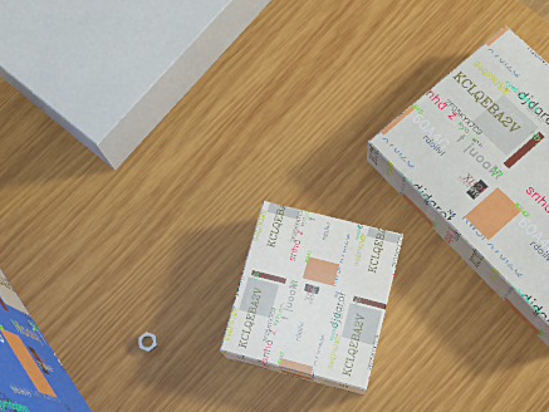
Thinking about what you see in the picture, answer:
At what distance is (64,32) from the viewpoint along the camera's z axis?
0.508 m

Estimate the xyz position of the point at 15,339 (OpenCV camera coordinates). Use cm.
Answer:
(-12.8, 6.6, 43.1)

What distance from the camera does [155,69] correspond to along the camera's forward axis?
497mm

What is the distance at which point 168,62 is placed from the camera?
497 mm

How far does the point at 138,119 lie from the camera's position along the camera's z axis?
1.666ft

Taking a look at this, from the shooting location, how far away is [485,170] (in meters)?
0.477

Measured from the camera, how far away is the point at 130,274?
0.506 metres

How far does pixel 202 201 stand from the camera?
1.694 ft

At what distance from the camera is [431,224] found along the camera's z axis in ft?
1.632

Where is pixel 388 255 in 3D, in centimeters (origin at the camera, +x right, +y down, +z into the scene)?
(6.1, 2.6, 46.7)

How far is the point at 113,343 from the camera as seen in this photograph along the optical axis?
49.5 cm

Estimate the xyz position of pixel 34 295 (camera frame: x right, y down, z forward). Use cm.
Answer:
(-14.0, 5.2, 50.7)
